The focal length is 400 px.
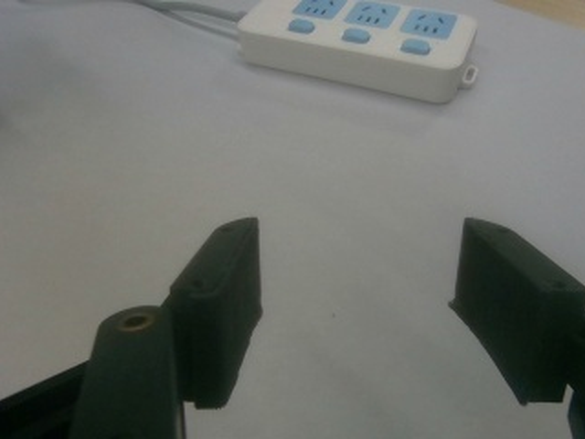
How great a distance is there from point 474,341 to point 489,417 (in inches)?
1.23

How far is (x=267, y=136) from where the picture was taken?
0.865 feet

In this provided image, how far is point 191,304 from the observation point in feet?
0.228

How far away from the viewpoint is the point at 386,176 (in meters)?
0.232

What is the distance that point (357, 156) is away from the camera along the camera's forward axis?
0.245 meters

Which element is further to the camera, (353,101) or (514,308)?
(353,101)

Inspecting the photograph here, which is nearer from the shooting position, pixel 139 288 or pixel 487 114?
pixel 139 288

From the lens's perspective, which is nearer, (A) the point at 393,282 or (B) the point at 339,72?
(A) the point at 393,282

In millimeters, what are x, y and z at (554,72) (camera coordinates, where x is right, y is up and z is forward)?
(192, 108, 274)

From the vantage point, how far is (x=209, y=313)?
0.228 feet

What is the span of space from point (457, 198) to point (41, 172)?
258 mm

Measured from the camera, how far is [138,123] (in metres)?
0.286

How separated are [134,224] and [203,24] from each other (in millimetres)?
217

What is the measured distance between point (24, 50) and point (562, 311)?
437mm

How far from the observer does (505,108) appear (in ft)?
0.840

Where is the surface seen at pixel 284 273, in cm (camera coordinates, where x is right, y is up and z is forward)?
(-0.4, -2.7, 20.3)

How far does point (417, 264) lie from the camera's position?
0.644 feet

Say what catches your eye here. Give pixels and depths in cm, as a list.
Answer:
- power strip [362, 44]: 26.6 cm
